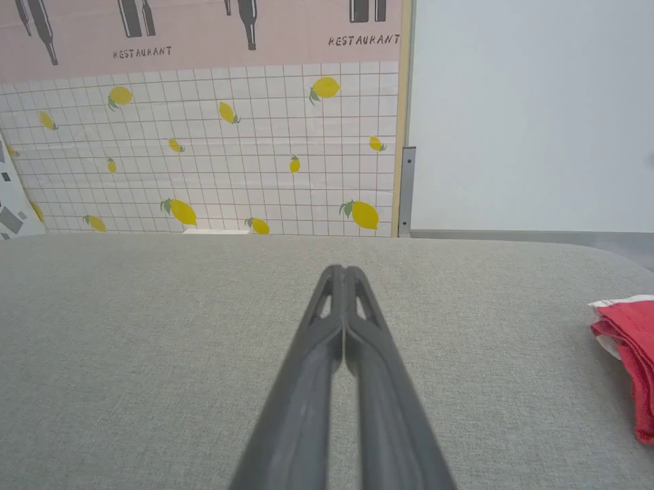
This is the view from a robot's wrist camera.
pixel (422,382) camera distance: 261 mm
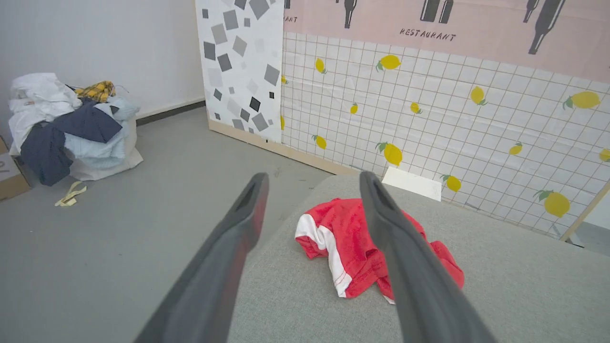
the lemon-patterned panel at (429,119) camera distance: 870 mm
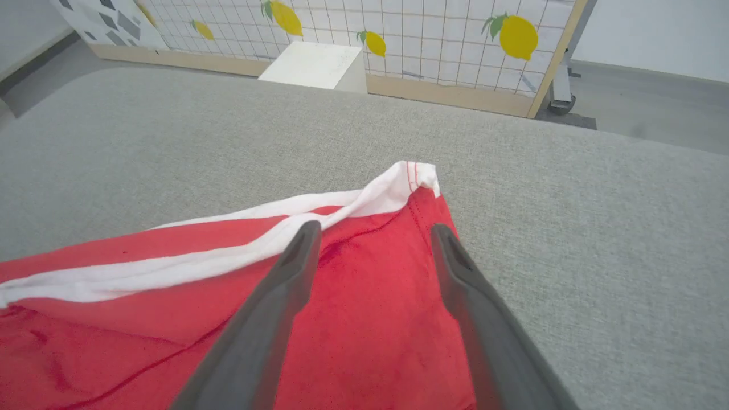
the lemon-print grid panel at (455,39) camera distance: 645 mm
